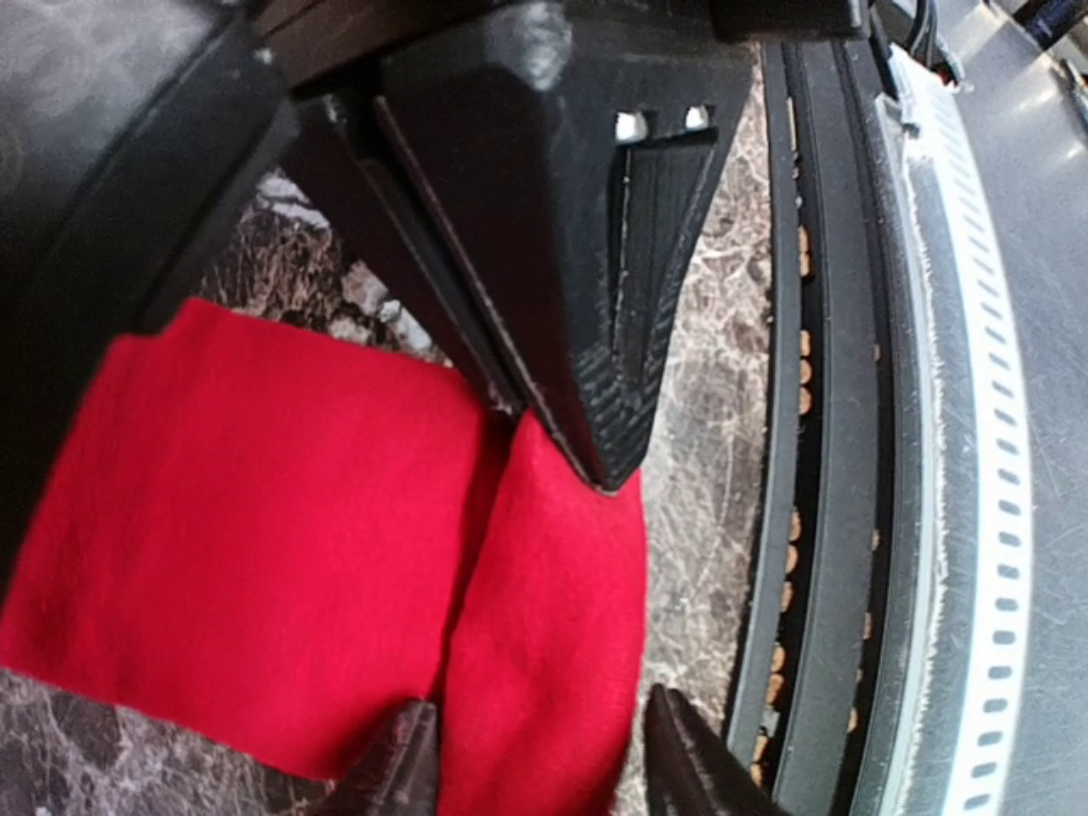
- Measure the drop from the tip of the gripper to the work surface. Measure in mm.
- 15 millimetres
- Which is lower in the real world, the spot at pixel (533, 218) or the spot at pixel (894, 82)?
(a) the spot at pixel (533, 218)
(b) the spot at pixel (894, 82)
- b
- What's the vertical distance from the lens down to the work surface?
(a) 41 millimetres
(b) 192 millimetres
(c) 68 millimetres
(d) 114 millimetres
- d
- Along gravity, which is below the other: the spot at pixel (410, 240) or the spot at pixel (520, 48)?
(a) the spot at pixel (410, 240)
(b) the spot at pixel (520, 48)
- a
